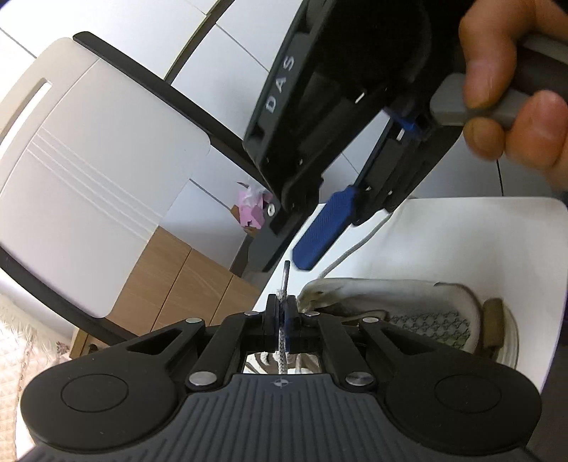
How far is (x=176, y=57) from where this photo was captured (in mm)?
509

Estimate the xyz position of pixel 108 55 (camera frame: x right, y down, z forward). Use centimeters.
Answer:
(-27.6, -29.3, 28.4)

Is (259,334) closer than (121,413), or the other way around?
(121,413)

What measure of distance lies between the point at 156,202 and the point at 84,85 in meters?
0.239

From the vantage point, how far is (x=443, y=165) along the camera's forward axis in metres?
0.501

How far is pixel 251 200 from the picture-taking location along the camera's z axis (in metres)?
0.879

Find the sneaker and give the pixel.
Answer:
(408, 313)

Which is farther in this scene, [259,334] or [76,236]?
[76,236]

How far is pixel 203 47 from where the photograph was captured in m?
0.462

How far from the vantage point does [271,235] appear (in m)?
0.187

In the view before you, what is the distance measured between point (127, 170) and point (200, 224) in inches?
34.07

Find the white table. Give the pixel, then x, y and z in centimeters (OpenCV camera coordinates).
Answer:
(479, 242), at (20.4, 0.4, 21.7)

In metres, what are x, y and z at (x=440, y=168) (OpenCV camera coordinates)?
(0.363, -0.159, 0.514)

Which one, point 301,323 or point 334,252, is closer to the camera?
point 301,323

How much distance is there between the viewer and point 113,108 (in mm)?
309

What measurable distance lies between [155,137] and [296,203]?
0.298m

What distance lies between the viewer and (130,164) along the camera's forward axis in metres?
0.334

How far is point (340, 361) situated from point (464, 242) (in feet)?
0.793

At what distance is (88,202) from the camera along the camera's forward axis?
0.306 metres
